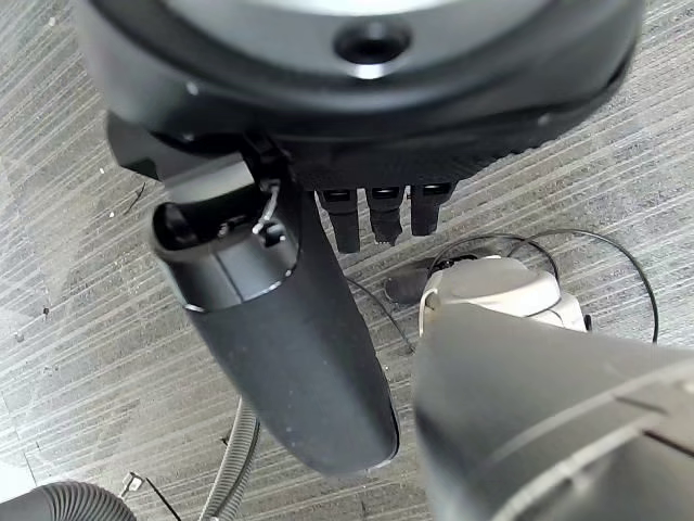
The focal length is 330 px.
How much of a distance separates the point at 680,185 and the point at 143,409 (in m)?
1.122

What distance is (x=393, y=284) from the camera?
61.2 centimetres

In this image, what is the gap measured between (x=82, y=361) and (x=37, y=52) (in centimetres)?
79.1

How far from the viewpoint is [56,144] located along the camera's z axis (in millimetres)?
811

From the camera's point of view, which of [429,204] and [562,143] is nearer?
[429,204]

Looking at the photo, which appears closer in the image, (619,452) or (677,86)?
(619,452)

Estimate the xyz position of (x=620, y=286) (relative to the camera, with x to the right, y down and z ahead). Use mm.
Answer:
(437, 22, 520)

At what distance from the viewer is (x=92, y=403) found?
31.93 inches

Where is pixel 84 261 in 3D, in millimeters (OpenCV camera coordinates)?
(-640, -27, 804)

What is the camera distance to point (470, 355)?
194mm

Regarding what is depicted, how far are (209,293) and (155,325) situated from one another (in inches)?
32.39

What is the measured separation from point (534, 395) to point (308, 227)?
0.333ft

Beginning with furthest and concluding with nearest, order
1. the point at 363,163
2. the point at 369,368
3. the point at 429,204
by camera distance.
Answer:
the point at 429,204
the point at 369,368
the point at 363,163

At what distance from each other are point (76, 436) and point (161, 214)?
108.0 cm

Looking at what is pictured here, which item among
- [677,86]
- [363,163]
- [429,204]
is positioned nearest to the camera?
[363,163]

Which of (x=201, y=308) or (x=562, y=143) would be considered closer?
(x=201, y=308)

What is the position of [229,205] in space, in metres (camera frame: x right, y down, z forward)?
(-0.022, -0.013, 0.063)

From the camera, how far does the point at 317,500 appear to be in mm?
685

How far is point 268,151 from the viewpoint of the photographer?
0.062 m

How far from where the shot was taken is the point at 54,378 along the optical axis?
2.743 ft

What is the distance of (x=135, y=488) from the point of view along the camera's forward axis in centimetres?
78.9

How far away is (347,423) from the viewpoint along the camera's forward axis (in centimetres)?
9.1

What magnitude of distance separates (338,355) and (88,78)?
3.429 ft
